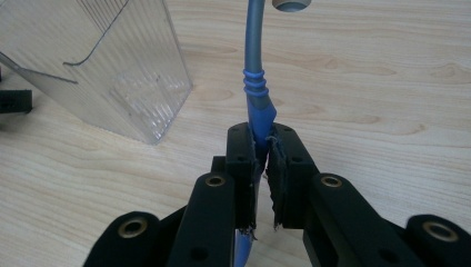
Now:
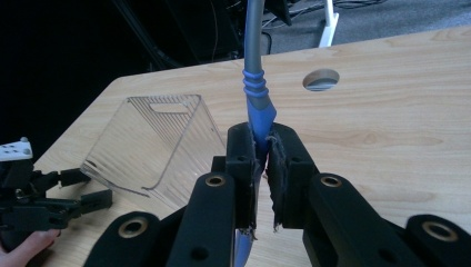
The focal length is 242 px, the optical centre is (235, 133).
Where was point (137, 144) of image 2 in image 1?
[64, 30]
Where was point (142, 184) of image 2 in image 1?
[72, 84]
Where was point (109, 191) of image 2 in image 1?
[27, 92]
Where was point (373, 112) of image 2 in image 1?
[339, 40]
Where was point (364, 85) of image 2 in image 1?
[335, 11]
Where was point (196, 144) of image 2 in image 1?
[141, 26]
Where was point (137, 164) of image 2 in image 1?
[64, 57]
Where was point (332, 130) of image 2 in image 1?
[296, 52]
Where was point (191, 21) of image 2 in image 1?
out of view
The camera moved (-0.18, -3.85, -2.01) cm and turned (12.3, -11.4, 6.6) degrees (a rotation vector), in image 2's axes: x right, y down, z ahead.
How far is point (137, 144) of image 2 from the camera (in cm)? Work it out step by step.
Match in image 1: (64, 30)
Lens distortion: small
Corrected for the turn = (64, 30) rotated by (-12.3, 11.4, -6.6) degrees = (129, 109)
Shift in y = 109 - 144 = -35 px
Pixels from centre = 109 - 133 = -24 px
Depth = (focal length × move down - pixels from centre × move ahead) / shift = (242 × (-3.85) - (-24) × (-2.01)) / (-35) = (-931.7 - 48.24) / (-35) = -979.94 / (-35) = 28.0 cm
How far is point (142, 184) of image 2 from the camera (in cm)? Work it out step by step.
Match in image 1: (72, 84)
Lens distortion: small
Corrected for the turn = (72, 84) rotated by (-12.3, 11.4, -6.6) degrees = (135, 153)
Shift in y = 153 - 184 = -31 px
Pixels from centre = 153 - 133 = 20 px
Depth = (focal length × move down - pixels from centre × move ahead) / shift = (242 × (-3.85) - 20 × (-2.01)) / (-31) = (-931.7 - (-40.2)) / (-31) = -891.5 / (-31) = 28.8 cm
